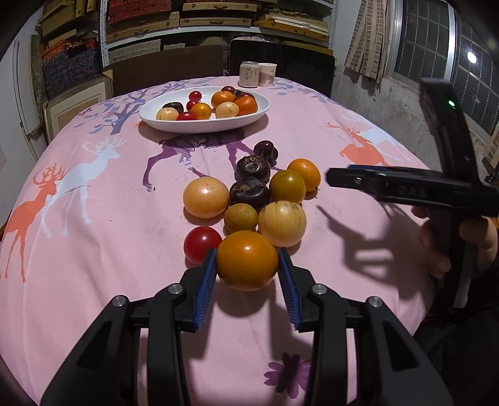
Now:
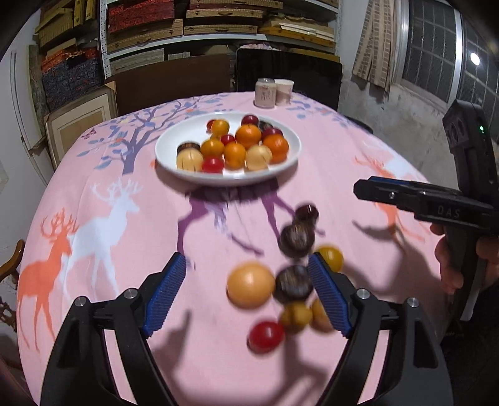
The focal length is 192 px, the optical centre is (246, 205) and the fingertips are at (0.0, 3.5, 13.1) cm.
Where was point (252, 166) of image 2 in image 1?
[219, 117]
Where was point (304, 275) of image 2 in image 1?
[256, 187]
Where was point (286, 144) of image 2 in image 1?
[254, 103]
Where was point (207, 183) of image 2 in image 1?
[178, 130]
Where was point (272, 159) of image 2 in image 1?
[238, 112]
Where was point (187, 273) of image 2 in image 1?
[146, 194]
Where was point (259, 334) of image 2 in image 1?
[194, 237]
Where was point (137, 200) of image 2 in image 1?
[119, 150]
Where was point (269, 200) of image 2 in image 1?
[233, 145]
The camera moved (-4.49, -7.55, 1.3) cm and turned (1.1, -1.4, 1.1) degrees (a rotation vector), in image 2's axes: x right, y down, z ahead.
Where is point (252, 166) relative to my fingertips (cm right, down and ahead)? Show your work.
Match in image 1: (219, 117)
Lens distortion: too large to triangulate
Depth by eye ~ 27.1 cm
Right of the camera = (x - centre x) * depth / focal length = (252 - 246) * 27.1 / 192 = 0.8 cm
Down from the camera = (y - centre y) * depth / focal length = (166 - 205) * 27.1 / 192 = -5.5 cm
Offset = (right, down, depth) - fingertips = (0.8, -5.5, 27.1) - (0.0, 3.5, 13.1) = (0.8, -9.0, 14.0) cm
Would closing now pinch that exact spot? no
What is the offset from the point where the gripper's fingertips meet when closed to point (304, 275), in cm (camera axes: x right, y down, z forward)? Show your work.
Match in image 1: (256, 187)
Lens distortion: too large to triangulate
Depth by eye ~ 16.6 cm
Right of the camera ~ 5.5 cm
Down from the camera ~ 6.5 cm
Offset = (right, down, depth) - fingertips = (5.5, 6.5, 16.6) - (0.0, 3.5, 13.1) = (5.5, 3.0, 3.5) cm
Would closing now pinch that exact spot? no
